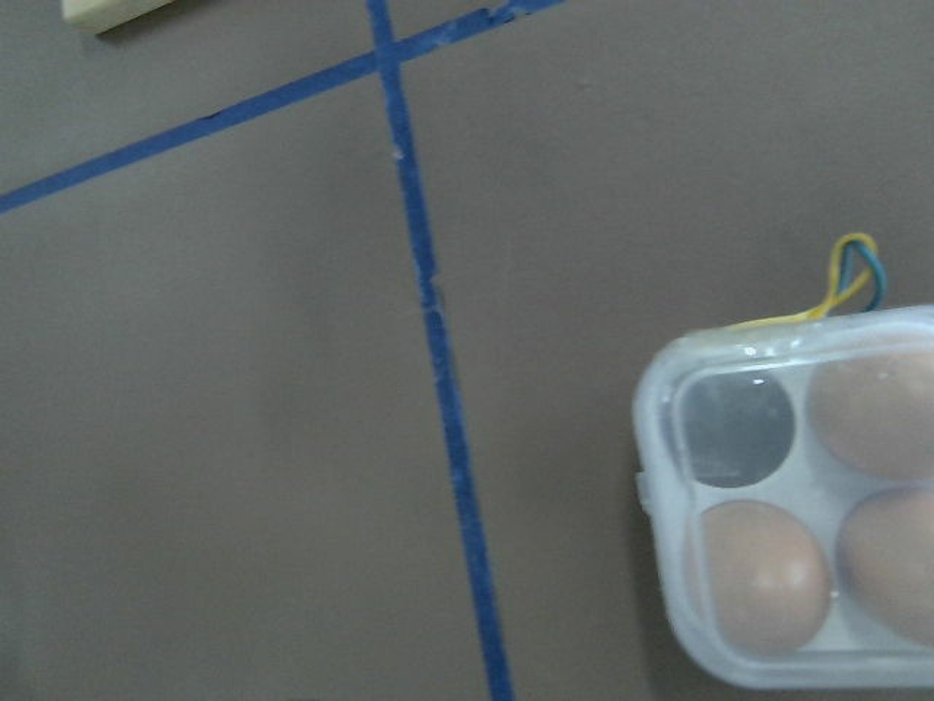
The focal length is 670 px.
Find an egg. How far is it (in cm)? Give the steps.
Pixel: (886, 533)
Opposite edges: (885, 492), (885, 622)
Apparent span = 622 - 492 = 130 px
Actual span: about 3.7 cm
Distance = focal length * actual span / apparent span = 670 * 3.7 / 130 = 19.1 cm
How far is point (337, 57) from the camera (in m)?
0.32
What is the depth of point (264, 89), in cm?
32.7
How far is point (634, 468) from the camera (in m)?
0.26
